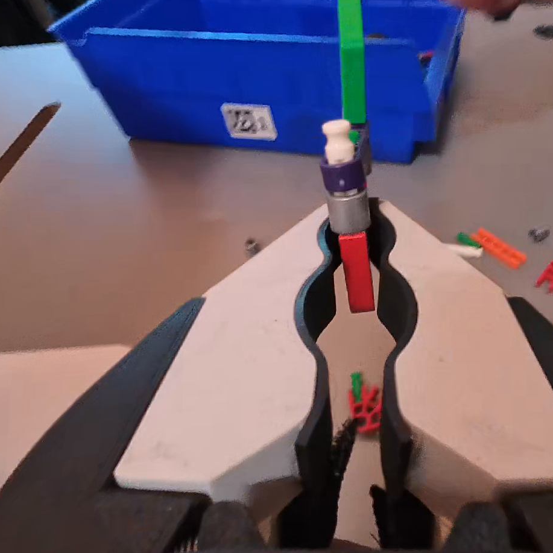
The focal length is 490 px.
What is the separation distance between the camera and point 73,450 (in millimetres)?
74

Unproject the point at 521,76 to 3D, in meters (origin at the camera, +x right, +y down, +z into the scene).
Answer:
(0.237, -0.192, 0.422)

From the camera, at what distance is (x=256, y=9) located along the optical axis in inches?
20.34

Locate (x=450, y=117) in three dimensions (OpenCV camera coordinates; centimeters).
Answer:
(15.7, -14.1, 40.1)

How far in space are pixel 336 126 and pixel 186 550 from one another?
0.08 m

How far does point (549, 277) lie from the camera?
26.6cm

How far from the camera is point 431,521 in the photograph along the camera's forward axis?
206 millimetres

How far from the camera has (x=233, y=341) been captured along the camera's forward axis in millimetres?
88

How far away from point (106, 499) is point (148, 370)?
2.2cm

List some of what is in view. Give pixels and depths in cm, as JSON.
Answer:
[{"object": "long green strip", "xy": [351, 51], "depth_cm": 12.3}, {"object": "grey table", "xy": [157, 227], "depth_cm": 37.7}, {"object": "blue bin", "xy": [219, 76], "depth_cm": 36.6}, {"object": "small toy assembly", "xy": [350, 208], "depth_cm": 11.2}]

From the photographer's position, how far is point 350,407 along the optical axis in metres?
0.25

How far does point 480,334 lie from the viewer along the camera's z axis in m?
0.08

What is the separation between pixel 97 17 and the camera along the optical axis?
425 millimetres
